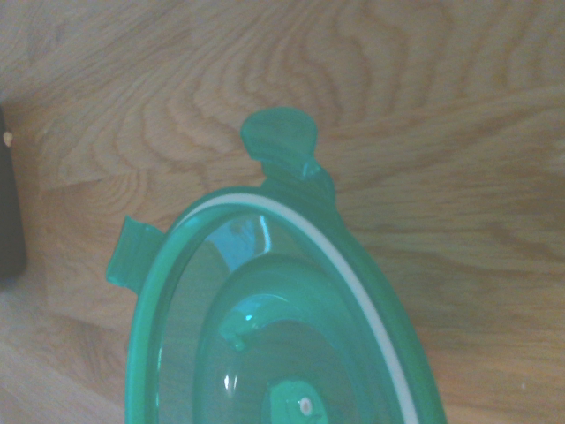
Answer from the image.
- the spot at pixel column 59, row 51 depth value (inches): 13.3
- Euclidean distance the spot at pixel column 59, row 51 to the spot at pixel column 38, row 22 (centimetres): 3.9
